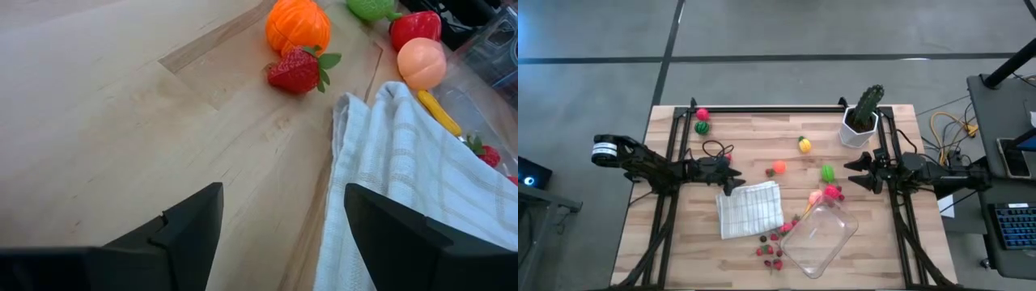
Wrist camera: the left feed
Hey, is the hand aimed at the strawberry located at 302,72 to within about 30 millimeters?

nope

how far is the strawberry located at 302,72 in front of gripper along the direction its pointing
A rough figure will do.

approximately 85 millimeters

